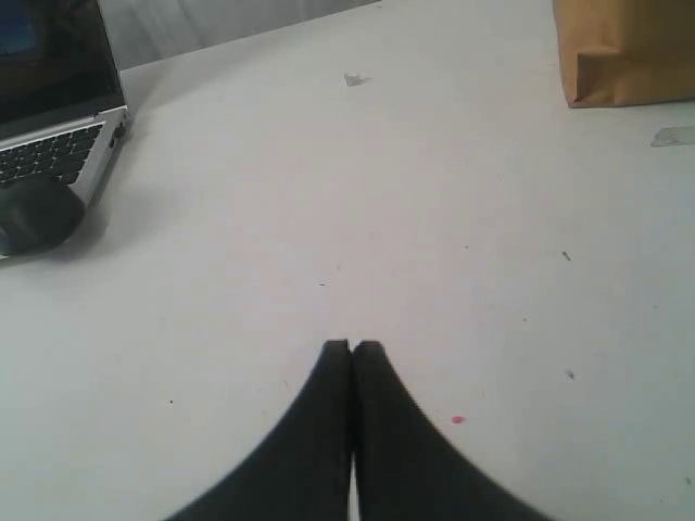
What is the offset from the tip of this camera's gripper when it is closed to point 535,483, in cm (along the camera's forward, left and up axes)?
(6.3, -6.3, -5.2)

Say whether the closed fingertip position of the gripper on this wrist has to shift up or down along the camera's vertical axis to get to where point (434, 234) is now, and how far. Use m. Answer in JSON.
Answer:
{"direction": "up", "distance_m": 0.032}

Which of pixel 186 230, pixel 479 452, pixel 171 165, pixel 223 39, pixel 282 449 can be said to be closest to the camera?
pixel 282 449

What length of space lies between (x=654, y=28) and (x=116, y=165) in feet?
1.242

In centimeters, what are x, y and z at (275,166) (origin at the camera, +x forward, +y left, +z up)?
(37.4, 4.9, 4.9)

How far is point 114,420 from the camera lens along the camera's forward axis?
0.789ft

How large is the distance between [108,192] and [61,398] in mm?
182

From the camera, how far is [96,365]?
0.269 meters

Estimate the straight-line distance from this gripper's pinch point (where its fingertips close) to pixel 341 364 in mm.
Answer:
19

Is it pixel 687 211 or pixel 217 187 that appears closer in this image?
pixel 687 211

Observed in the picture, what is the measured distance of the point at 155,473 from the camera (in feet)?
0.711

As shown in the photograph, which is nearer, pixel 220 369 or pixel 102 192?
pixel 220 369

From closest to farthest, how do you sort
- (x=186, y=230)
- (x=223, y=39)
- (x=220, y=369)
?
(x=220, y=369) < (x=186, y=230) < (x=223, y=39)

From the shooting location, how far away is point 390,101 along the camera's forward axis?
408 mm

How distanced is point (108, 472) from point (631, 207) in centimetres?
26.9

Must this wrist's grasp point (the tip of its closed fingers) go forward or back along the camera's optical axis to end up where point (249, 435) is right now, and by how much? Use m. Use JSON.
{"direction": "forward", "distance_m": 0.100}

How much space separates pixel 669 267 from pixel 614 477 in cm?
10.3

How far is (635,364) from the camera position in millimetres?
207

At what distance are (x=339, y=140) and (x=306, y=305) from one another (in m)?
0.154

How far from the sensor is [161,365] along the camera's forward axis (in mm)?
259

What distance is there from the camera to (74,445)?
0.235 meters

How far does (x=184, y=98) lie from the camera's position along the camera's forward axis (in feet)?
1.658

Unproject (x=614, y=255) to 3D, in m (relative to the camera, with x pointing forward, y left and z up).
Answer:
(0.249, -0.124, -0.009)

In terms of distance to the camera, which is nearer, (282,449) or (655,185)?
(282,449)

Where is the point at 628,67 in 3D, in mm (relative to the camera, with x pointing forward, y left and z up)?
(318, -166, 99)

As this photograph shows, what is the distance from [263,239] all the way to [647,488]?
0.714 ft

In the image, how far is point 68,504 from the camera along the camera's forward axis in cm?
21.5
